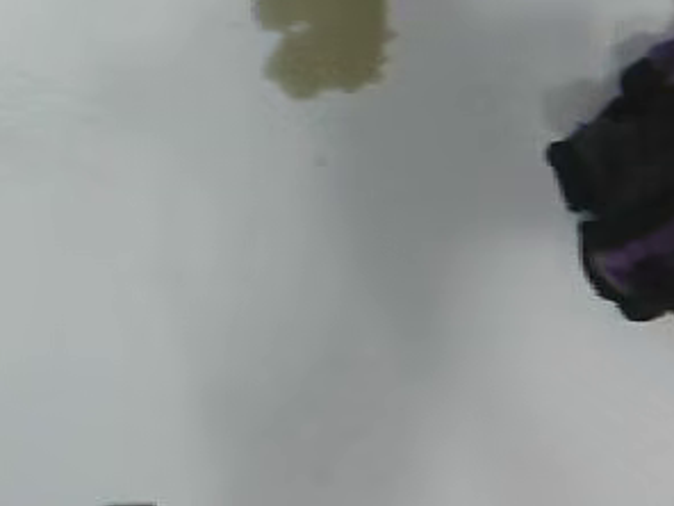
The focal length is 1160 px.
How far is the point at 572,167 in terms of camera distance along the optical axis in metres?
0.296

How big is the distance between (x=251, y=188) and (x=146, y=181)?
0.042 metres

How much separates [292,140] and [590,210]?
0.382 feet

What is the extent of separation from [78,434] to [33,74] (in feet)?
0.424

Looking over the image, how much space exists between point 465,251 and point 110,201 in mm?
133

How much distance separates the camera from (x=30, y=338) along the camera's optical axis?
42.9 cm

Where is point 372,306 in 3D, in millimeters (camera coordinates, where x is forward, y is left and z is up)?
(368, -11, -17)

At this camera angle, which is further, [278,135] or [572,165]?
[278,135]

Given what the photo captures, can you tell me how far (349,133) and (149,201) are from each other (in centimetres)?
8.0

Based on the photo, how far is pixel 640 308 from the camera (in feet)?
1.008

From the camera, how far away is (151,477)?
15.98 inches

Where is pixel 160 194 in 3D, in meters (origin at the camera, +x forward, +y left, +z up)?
(0.404, 0.060, 0.020)

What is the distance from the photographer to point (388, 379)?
14.40 inches

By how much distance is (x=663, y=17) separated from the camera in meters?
0.321

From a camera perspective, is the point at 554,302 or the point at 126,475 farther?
the point at 126,475

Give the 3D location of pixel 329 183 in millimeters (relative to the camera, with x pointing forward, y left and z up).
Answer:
(374, 2, 22)

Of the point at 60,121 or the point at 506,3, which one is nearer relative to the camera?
the point at 506,3

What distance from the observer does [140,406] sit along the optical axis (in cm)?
40.8

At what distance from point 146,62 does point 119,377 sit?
4.28 inches

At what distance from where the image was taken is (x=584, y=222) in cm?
30.5

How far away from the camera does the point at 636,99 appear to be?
298 millimetres
